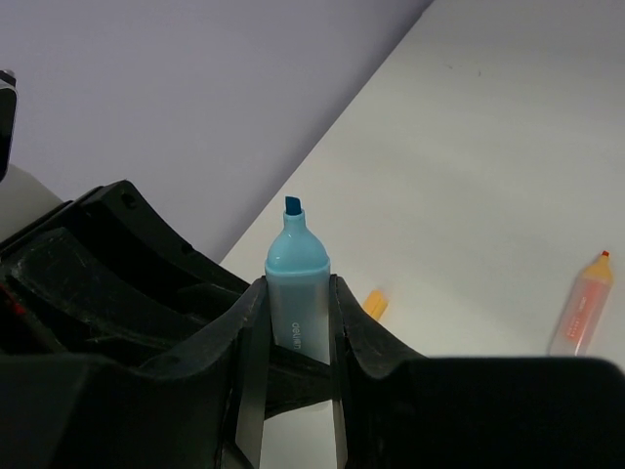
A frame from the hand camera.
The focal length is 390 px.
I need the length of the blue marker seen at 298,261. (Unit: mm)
58 millimetres

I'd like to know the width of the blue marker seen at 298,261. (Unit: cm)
2.2 centimetres

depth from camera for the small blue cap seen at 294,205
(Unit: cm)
14.0 centimetres

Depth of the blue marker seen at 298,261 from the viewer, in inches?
5.4 inches

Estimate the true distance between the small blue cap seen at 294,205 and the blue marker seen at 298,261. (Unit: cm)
2.0 centimetres

